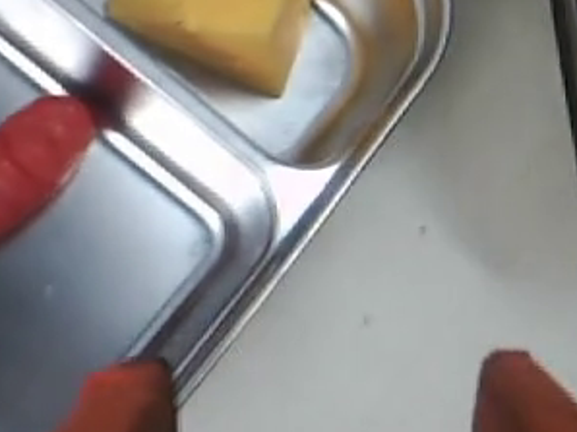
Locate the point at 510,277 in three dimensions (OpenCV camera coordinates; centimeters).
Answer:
(8.2, 2.3, 35.1)

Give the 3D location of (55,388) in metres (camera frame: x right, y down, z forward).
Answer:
(-0.074, 0.054, 0.309)

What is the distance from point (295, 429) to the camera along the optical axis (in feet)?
1.066

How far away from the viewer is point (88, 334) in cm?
31.4

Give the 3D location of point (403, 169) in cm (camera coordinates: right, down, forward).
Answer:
(4.2, -1.7, 34.7)

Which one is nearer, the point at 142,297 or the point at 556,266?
the point at 142,297

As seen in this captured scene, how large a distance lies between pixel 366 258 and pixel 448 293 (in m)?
0.033

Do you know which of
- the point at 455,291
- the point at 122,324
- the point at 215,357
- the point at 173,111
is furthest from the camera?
the point at 455,291

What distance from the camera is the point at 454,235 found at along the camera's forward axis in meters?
0.348

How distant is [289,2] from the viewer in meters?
0.313

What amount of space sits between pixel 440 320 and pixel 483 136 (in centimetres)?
7.1

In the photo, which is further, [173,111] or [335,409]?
[335,409]

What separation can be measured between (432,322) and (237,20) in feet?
0.417

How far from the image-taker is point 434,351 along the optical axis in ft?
1.116

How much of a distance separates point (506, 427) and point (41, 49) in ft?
0.786

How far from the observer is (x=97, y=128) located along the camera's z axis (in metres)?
0.320

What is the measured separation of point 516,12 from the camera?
0.366 meters

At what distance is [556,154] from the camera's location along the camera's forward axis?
0.362m

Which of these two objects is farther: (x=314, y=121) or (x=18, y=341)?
(x=314, y=121)

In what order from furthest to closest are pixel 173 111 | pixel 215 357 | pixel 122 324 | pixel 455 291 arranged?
pixel 455 291 > pixel 122 324 > pixel 173 111 > pixel 215 357

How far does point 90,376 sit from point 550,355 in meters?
0.164

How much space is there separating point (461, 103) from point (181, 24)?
0.112 metres

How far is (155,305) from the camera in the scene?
0.320 m
